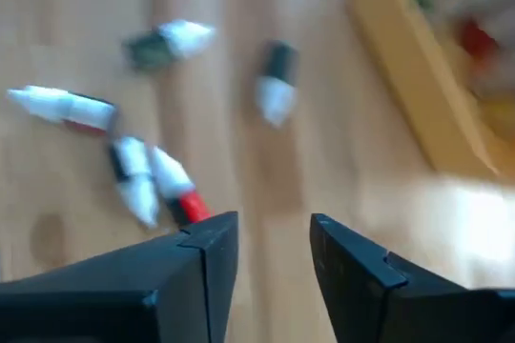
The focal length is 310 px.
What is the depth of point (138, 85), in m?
0.18
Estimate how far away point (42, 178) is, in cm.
16.5
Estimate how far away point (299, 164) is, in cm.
20.6
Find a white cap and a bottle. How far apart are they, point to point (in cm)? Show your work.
White cap: at (189, 36), depth ≈ 17.3 cm
Bottle: at (85, 112), depth ≈ 15.5 cm
Difference across the image ≈ 6.7 cm
Depth difference = 17.3 - 15.5 = 1.8 cm
Distance = √(difference across the image² + depth difference²) = √(6.7² + 1.8²) = 6.9 cm
